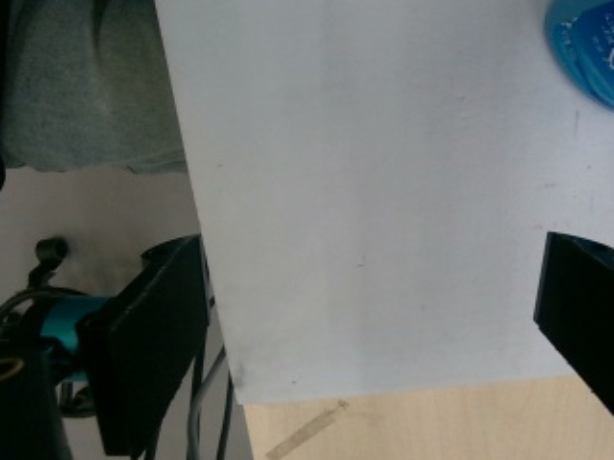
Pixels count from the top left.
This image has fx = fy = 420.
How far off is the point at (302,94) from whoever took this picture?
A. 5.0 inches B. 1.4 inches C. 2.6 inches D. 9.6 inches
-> D.
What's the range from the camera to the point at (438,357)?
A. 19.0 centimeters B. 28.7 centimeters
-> B.
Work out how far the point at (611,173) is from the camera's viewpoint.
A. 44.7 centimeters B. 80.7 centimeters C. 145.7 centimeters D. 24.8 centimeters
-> D.
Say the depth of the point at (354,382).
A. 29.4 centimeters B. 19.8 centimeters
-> A.
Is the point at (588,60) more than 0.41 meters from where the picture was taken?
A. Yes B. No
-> B.
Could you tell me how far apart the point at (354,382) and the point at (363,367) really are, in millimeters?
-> 14 millimeters
